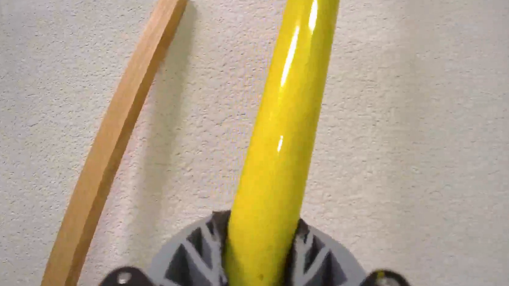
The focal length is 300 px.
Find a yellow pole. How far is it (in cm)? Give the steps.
Location: (271, 191)
Endpoints: (261, 100), (319, 113)
Size in the image = √((319 - 261)² + (113 - 100)²) = 59 px
Physical size ≈ 2.3 cm
Distance from the camera = focal length × physical size / size in the image = 300 × 2.3 / 59 = 11.7 cm
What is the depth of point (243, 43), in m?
0.287
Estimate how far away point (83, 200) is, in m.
0.211
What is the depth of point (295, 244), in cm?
10.5
